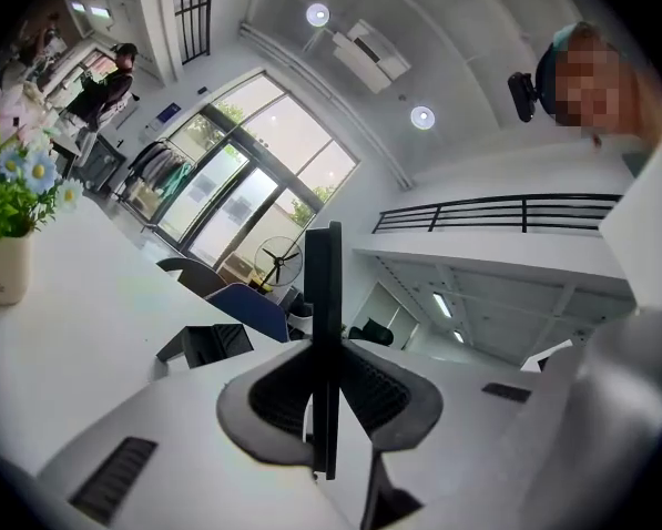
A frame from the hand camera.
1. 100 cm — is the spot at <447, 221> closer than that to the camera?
No.
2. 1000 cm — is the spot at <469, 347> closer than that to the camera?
Yes.
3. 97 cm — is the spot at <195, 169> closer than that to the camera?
No.
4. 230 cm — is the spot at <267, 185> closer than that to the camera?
No.
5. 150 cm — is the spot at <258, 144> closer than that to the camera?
No.
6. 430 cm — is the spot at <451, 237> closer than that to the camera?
Yes.
